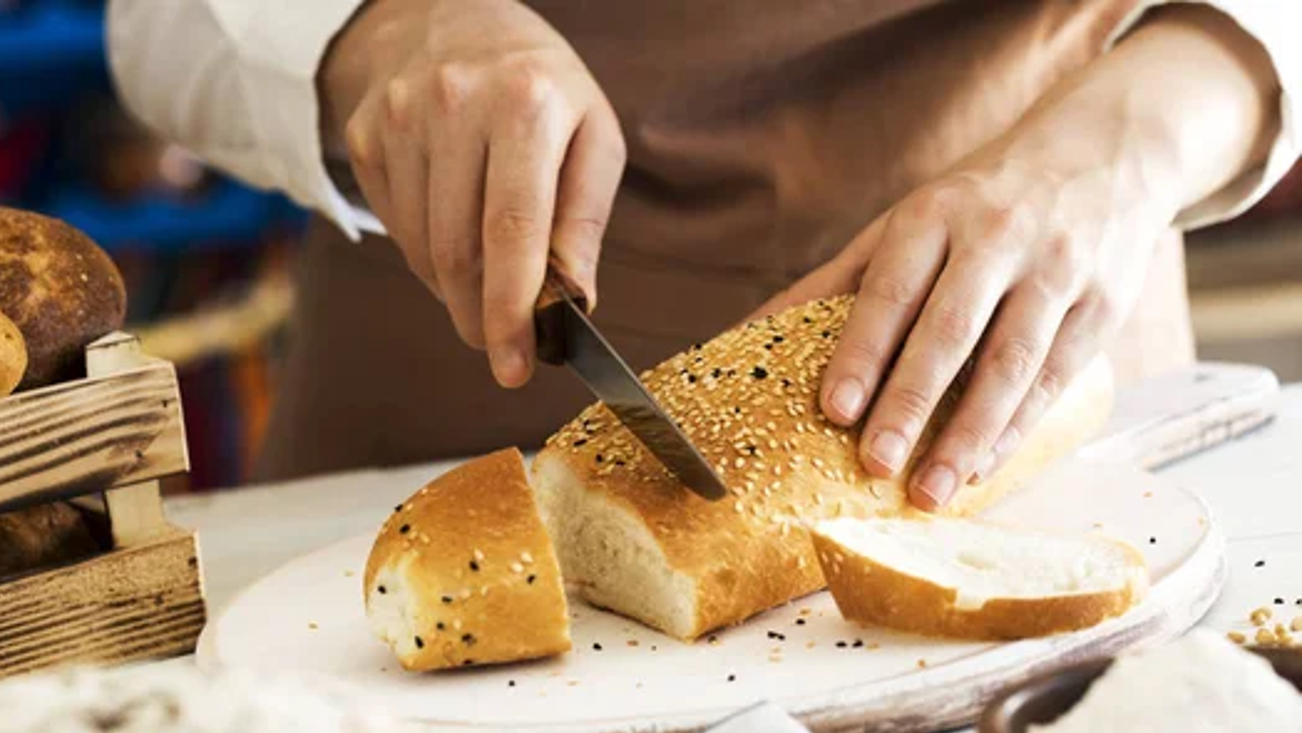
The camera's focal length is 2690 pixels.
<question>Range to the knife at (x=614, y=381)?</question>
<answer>About 118.4 centimetres.</answer>
